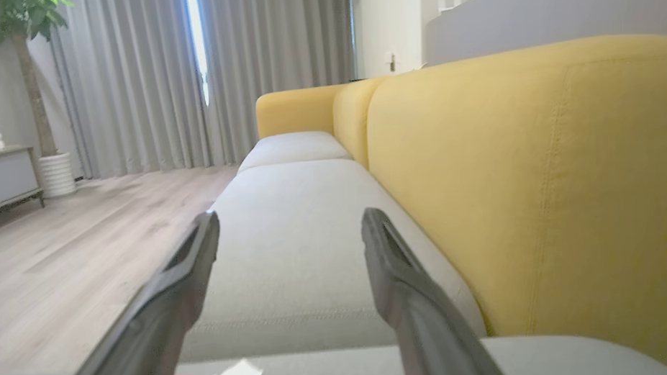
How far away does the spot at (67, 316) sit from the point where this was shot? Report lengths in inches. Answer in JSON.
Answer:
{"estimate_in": 42.6}
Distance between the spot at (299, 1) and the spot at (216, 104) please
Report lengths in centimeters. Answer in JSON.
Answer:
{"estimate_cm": 123.2}
